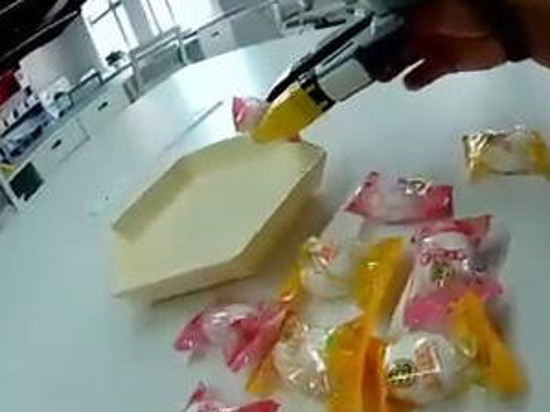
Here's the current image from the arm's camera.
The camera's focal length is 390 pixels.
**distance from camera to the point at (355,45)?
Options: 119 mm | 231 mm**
231 mm

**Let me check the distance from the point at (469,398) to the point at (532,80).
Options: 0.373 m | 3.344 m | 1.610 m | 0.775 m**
0.373 m

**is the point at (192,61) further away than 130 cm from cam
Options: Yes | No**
Yes

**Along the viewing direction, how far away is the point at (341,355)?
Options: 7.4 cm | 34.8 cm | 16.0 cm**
16.0 cm

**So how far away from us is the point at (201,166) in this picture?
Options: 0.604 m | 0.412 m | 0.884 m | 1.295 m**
0.412 m

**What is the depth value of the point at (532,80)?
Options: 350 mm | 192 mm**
350 mm

